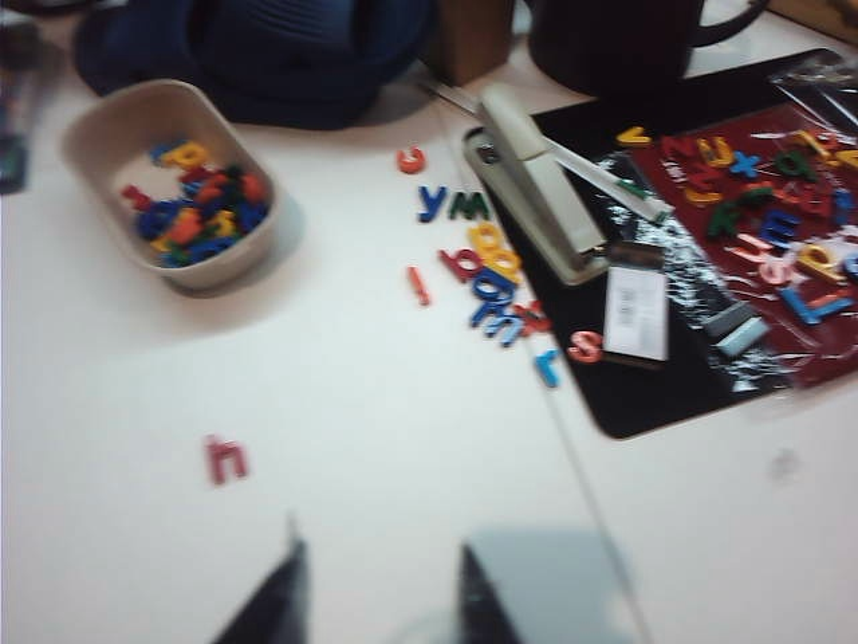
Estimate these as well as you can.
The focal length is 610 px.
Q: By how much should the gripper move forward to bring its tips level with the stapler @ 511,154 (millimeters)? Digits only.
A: 374
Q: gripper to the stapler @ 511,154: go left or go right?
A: right
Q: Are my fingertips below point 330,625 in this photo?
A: no
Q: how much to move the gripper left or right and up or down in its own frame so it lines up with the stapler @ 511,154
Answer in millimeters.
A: right by 55 / down by 46
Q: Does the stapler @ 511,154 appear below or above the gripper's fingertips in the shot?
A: above
